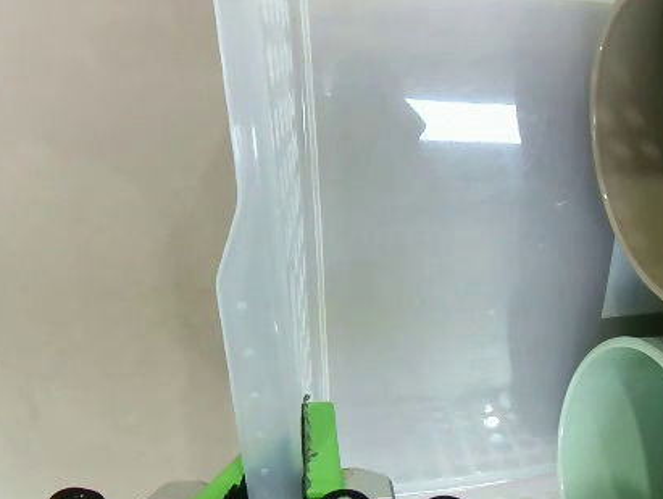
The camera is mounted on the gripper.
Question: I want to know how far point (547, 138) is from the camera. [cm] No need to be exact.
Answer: 18 cm, roughly.

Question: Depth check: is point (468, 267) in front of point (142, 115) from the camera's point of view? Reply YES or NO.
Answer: NO

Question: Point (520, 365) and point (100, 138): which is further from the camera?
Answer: Point (520, 365) is farther.

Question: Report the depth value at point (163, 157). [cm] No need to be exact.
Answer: About 18 cm from the camera.

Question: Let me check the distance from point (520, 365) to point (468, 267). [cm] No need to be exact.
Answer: Best guess: 5 cm.

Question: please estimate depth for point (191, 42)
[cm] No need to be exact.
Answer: Somewhere near 17 cm.

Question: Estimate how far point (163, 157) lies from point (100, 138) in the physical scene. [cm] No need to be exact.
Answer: Best guess: 2 cm.

